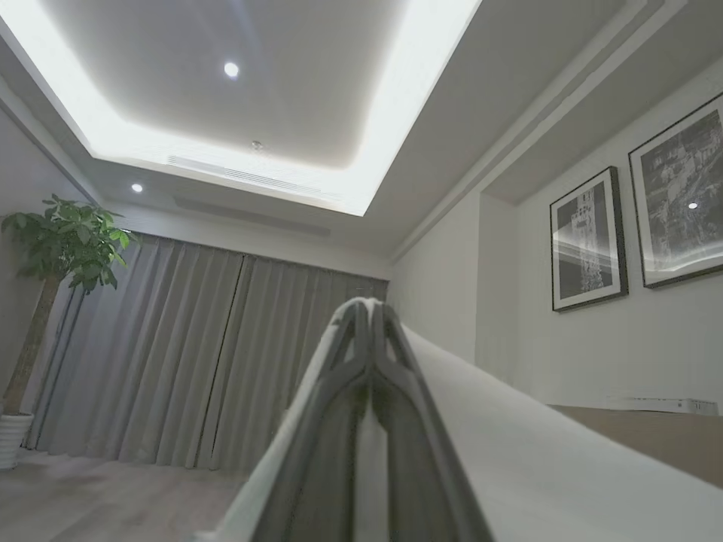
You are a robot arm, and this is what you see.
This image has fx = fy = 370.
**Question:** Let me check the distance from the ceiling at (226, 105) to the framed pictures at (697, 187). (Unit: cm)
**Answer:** roughly 250.3 cm

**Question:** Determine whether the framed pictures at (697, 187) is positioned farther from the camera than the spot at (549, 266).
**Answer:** no

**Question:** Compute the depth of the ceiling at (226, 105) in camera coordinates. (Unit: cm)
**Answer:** roughly 243.3 cm

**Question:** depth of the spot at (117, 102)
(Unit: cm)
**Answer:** roughly 251.9 cm

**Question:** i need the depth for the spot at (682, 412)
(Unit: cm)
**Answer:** roughly 92.3 cm

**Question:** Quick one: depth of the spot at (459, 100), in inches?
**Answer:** roughly 79.5 in

